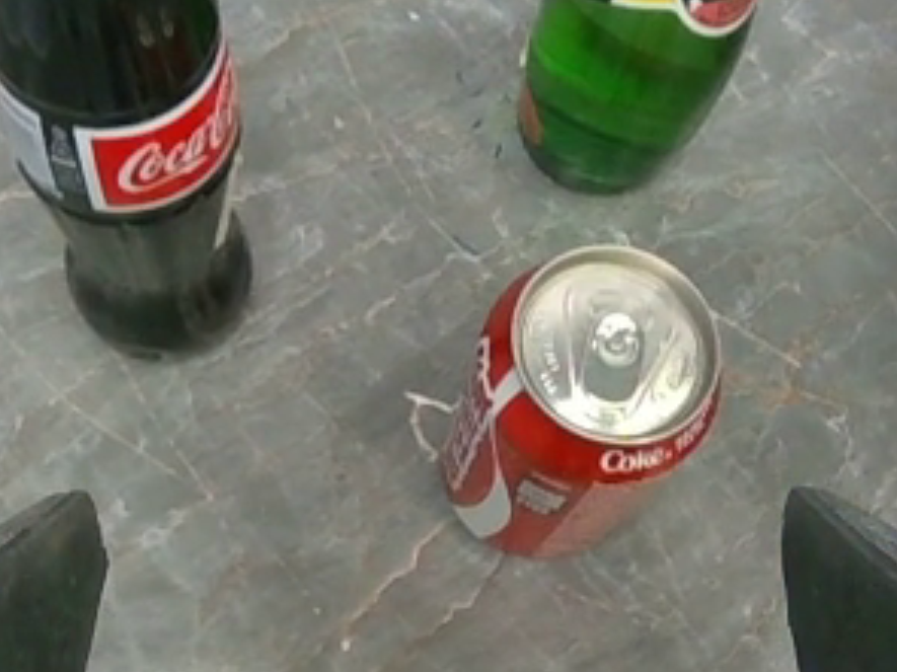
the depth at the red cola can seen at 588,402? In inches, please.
That's 11.5 in.
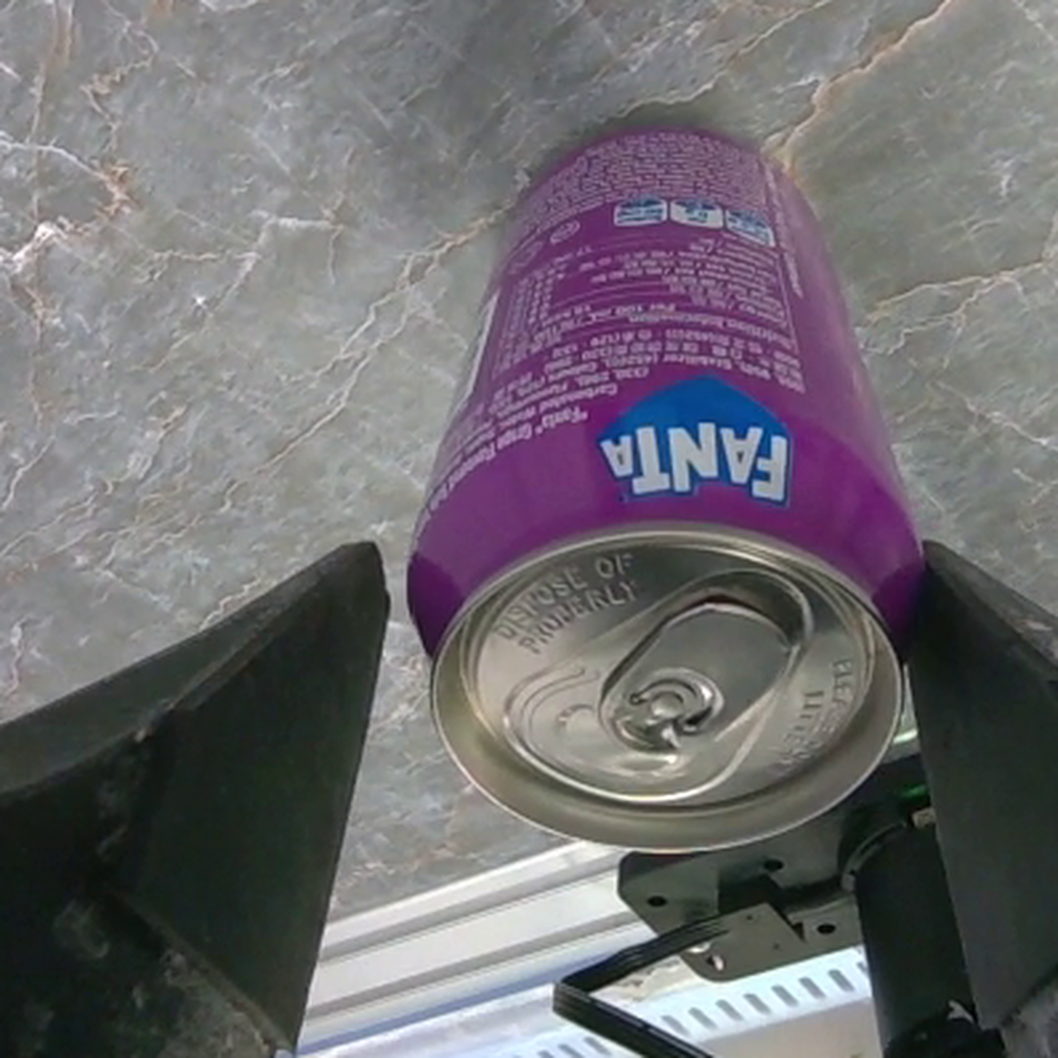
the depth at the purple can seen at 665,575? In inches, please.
That's 4.3 in.
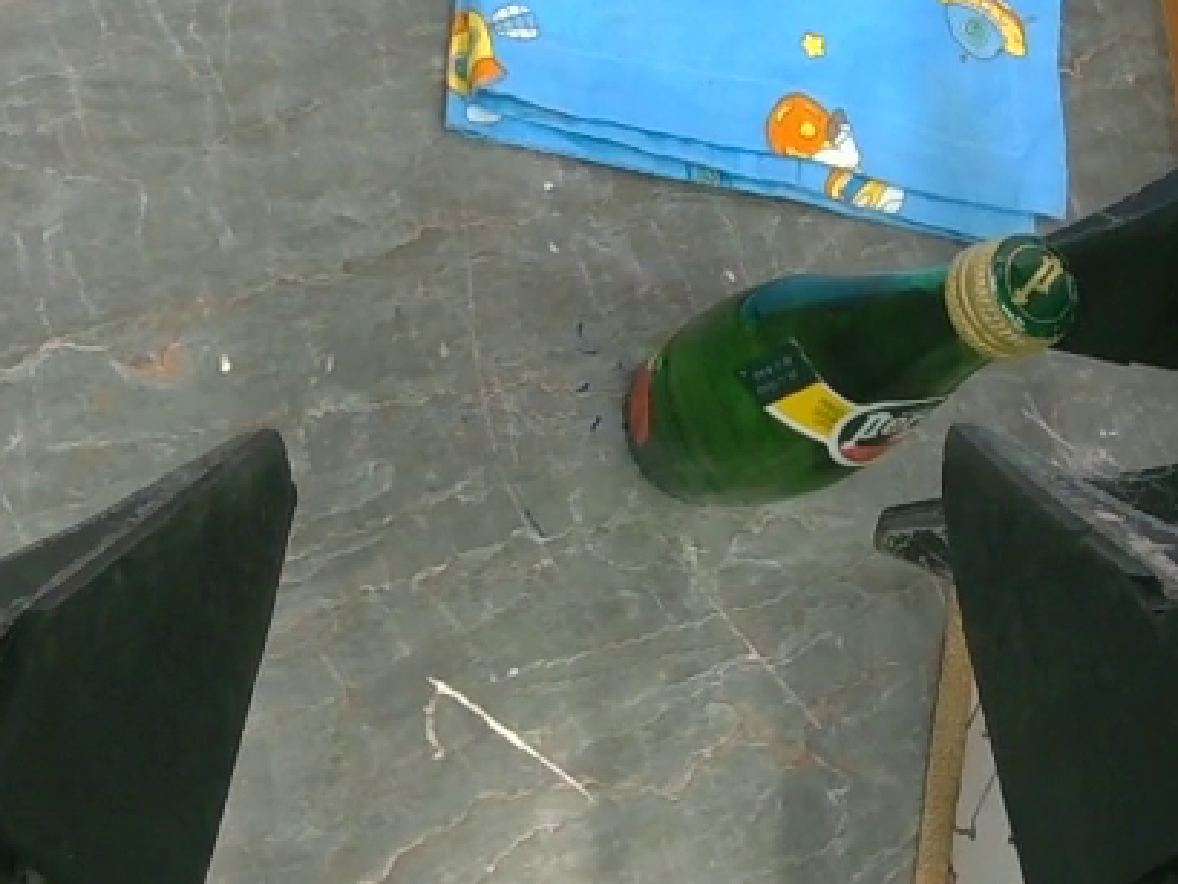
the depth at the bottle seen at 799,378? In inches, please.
That's 12.1 in.
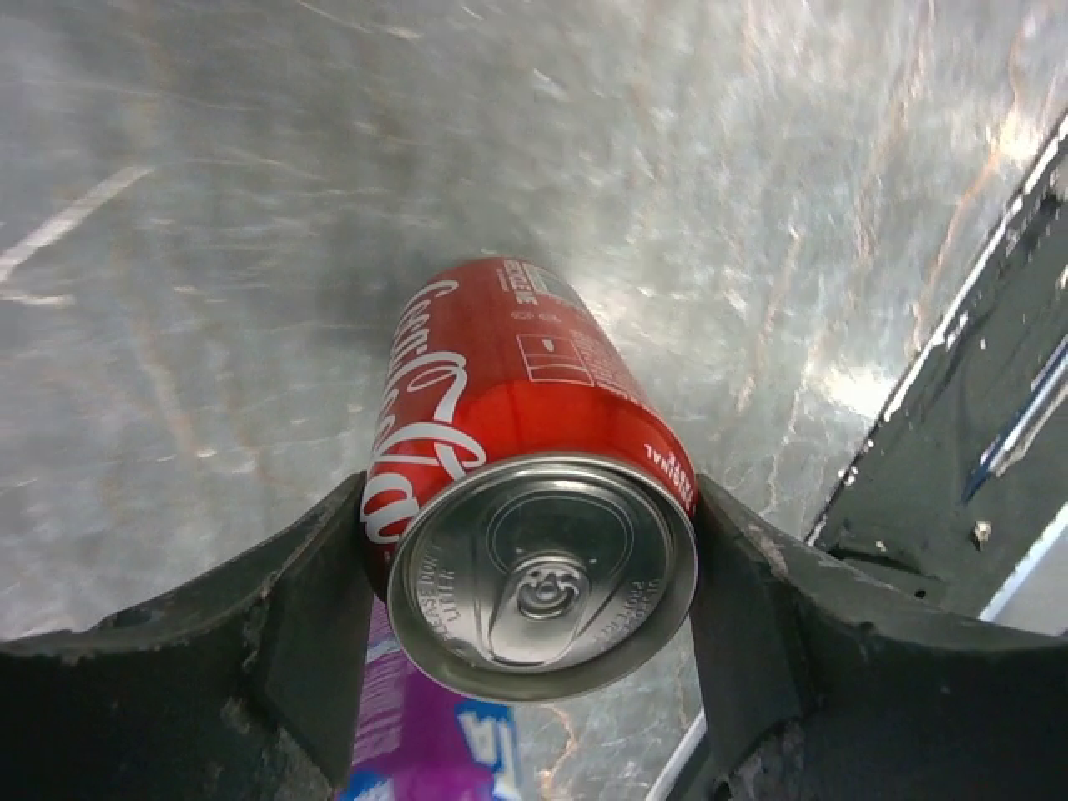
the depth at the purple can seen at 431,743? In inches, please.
That's 7.7 in.
